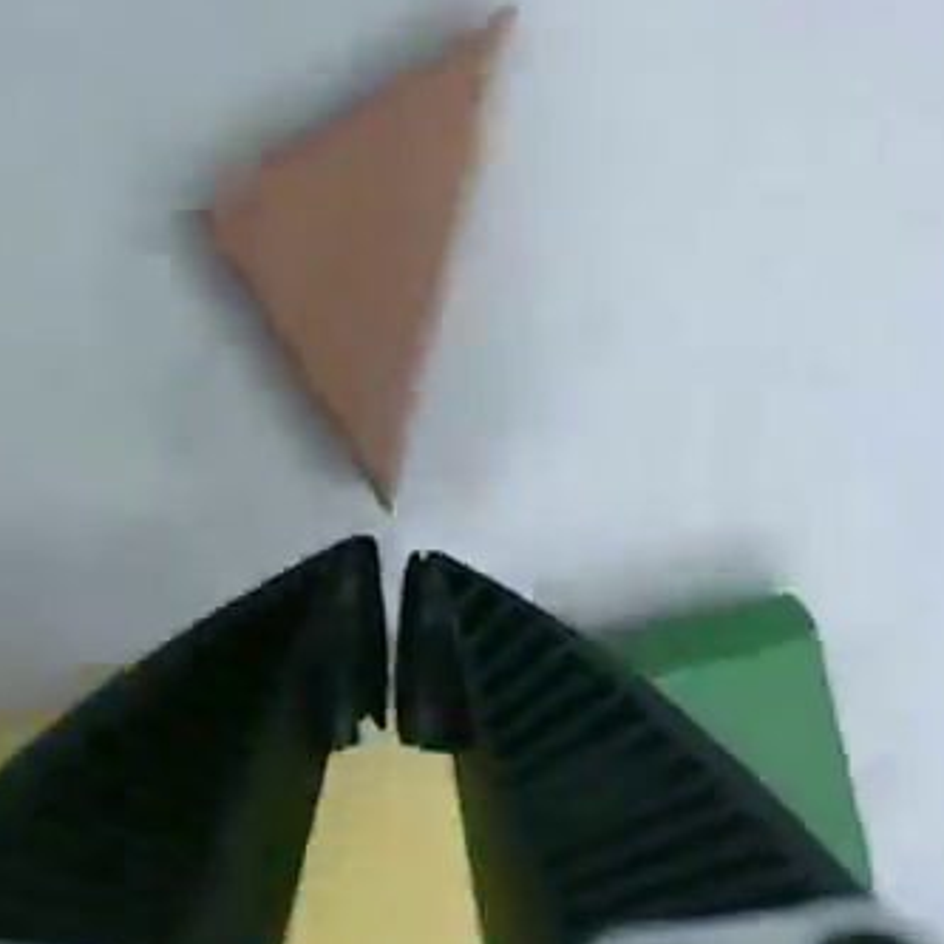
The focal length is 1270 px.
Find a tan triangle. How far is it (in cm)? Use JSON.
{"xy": [375, 236], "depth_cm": 12.6}
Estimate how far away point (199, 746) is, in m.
0.10
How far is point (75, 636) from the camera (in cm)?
13.6
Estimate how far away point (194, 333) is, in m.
0.13
